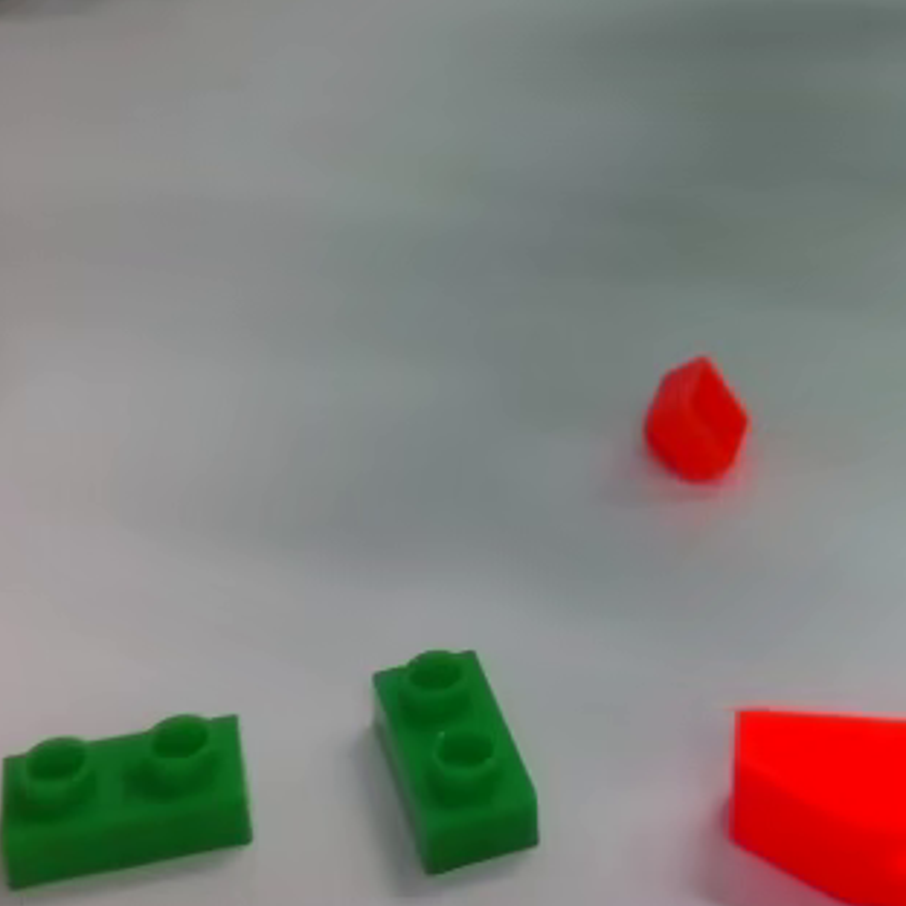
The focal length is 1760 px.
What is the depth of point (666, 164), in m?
0.423
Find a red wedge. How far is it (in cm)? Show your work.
Position in the image: (852, 811)
Edges: (846, 903), (859, 715)
Apparent span = √((859 − 846)² + (903 − 715)²) = 188 px
Actual span ≈ 2.4 cm
Depth = focal length × actual span / apparent span = 1760 × 2.4 / 188 = 22.5 cm
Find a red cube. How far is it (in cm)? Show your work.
Position in the image: (698, 419)
Edges: (660, 387), (736, 463)
Apparent span = √((736 − 660)² + (463 − 387)²) = 107 px
Actual span ≈ 1.9 cm
Depth = focal length × actual span / apparent span = 1760 × 1.9 / 107 = 31.3 cm
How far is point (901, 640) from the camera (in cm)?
27.6
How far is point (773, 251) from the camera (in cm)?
38.6
